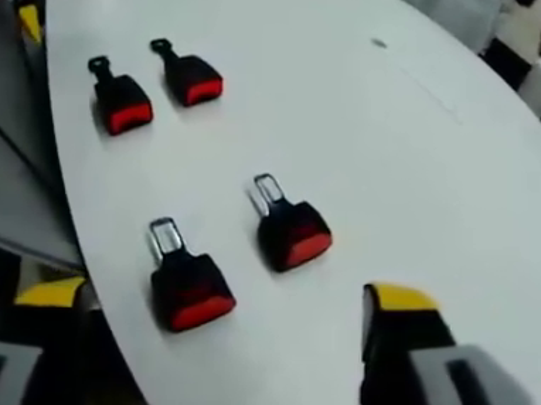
[request] Quick one: depth of the spot at pixel <254, 377>?
(A) 42 centimeters
(B) 20 centimeters
[reply] (B) 20 centimeters
[request] In three-dimensional space, how far apart are the spot at pixel <431, 271> and the spot at pixel <317, 282>?
(A) 7 centimeters
(B) 14 centimeters
[reply] (B) 14 centimeters
[request] The spot at pixel <254, 377> to the spot at pixel <272, 51>, how far?
(A) 42 centimeters
(B) 97 centimeters
(C) 64 centimeters
(D) 27 centimeters
[reply] (A) 42 centimeters
[request] Okay, how far behind the spot at pixel <431, 271> does the spot at pixel <272, 51> sit?
(A) 13 centimeters
(B) 8 centimeters
[reply] (A) 13 centimeters
